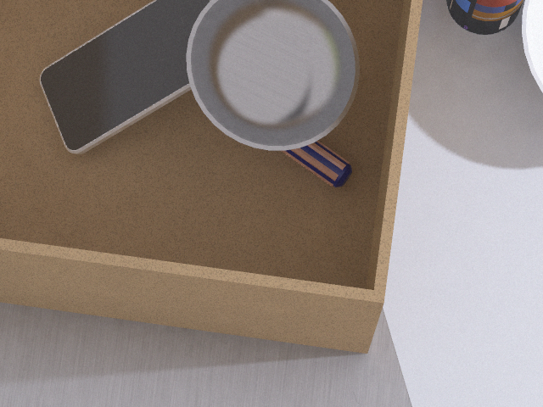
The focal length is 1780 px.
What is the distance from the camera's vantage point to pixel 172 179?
4.045ft

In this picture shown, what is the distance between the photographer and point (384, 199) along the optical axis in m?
1.07

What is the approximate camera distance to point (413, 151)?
124.2 cm

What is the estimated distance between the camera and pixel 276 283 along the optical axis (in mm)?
1044

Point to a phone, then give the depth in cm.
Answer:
(121,74), 121.6 cm

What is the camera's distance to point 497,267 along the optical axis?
4.006 ft

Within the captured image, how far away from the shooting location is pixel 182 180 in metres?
1.23

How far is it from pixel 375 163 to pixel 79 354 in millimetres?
242

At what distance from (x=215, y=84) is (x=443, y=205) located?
18.5 cm

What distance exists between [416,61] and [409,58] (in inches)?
7.11

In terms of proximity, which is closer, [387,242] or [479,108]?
[387,242]

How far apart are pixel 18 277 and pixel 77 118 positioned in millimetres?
151

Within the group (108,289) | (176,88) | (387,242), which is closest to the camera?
(387,242)

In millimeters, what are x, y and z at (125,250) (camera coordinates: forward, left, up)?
(1220, 100, -32)

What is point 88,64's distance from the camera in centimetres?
122.8

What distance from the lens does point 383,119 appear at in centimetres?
124.5

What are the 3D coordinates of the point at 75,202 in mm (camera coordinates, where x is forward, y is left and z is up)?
(1228, 135, 1)

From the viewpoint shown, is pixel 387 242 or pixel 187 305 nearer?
pixel 387 242
